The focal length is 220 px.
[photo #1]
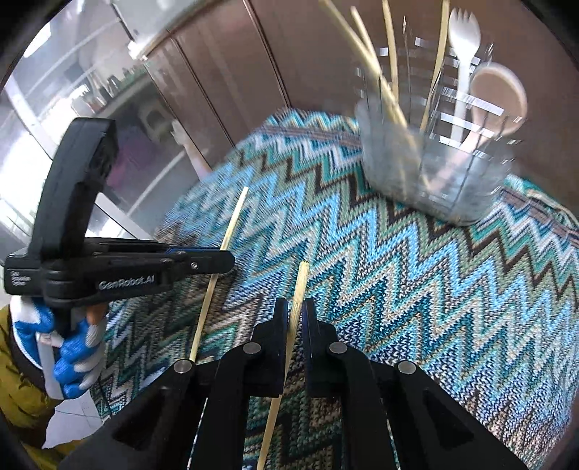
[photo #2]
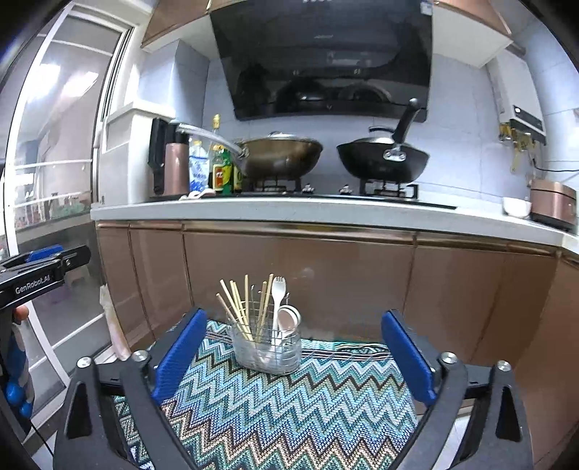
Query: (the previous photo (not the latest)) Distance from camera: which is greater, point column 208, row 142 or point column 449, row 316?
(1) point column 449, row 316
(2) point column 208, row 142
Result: (2)
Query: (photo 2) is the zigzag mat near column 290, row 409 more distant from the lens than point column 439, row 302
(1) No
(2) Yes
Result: (1)
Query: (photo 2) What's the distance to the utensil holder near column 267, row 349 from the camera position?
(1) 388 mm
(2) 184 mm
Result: (1)
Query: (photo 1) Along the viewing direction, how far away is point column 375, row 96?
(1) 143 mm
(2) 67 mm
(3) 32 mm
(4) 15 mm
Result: (1)
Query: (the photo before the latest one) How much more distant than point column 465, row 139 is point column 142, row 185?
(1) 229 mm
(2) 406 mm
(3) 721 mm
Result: (3)
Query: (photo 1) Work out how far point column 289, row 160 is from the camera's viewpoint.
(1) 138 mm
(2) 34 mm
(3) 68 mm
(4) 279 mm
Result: (4)
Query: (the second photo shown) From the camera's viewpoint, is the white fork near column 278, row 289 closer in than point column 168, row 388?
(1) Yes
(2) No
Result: (2)
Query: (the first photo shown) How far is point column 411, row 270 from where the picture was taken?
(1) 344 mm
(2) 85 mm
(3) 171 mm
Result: (3)
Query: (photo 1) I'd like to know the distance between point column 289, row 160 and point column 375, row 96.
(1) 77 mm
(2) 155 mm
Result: (2)
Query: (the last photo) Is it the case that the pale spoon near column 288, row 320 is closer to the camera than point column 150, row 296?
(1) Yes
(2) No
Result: (1)
